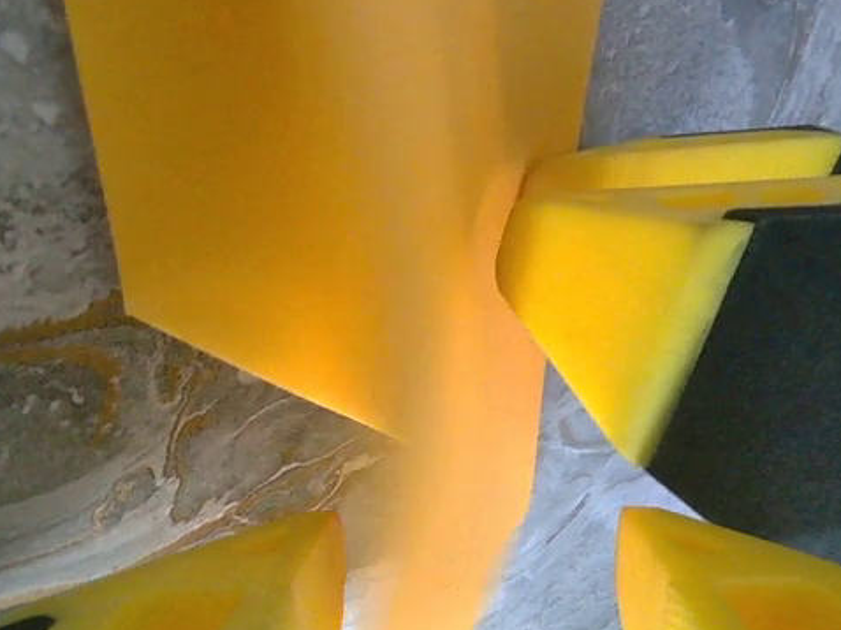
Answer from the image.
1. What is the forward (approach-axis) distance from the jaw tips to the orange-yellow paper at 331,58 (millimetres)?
about 28 mm
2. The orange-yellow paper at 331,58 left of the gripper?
yes
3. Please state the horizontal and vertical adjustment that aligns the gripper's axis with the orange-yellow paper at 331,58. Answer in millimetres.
20 mm to the left, 59 mm up
